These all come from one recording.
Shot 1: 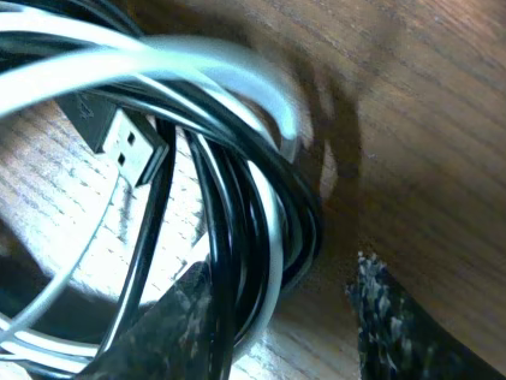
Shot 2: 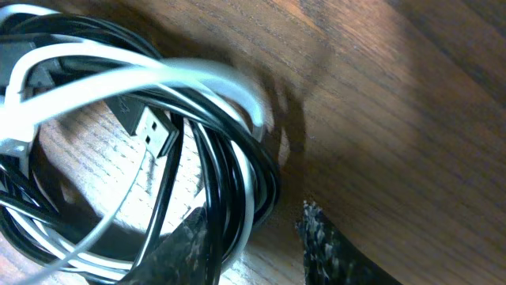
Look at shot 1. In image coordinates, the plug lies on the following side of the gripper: left.
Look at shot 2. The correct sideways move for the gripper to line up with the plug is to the left.
